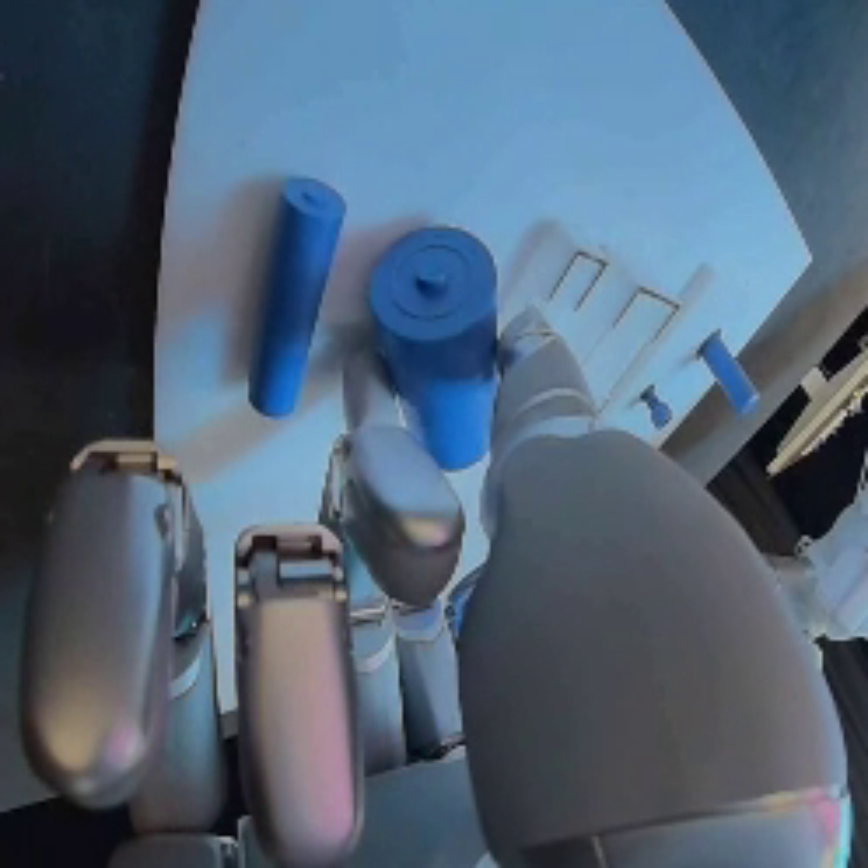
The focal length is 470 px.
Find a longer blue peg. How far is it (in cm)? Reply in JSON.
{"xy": [295, 288], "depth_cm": 9.8}
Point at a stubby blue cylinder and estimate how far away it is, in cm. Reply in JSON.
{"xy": [435, 306], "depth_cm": 11.6}
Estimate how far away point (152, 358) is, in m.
0.10
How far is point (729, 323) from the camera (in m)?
0.28
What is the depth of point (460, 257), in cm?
11.8
